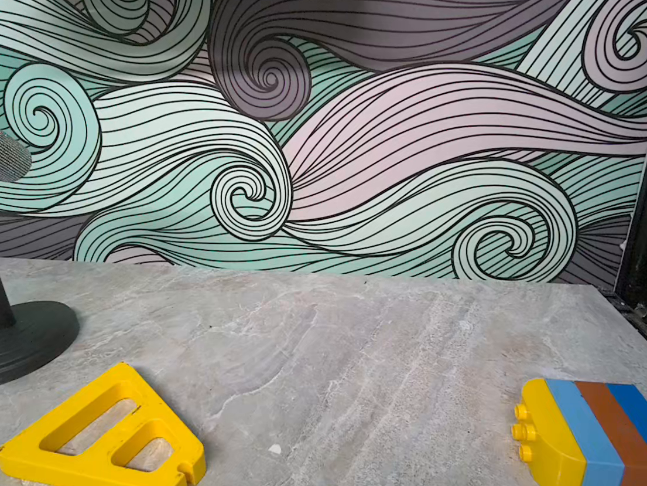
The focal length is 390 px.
- Say how far the tool tip is from the light blue block at pixel column 605, row 469. Give it in inches.
- About 7.8 in
